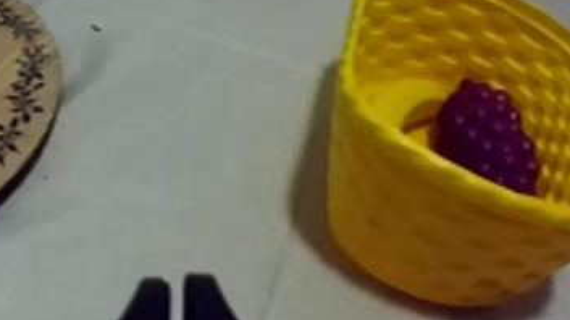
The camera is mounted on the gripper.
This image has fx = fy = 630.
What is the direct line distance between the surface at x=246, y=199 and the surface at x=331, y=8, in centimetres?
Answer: 24.8
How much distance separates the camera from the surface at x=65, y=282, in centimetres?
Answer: 29.7
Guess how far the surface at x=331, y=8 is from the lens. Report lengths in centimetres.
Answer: 54.8
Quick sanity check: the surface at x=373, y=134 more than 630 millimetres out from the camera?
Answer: Nope
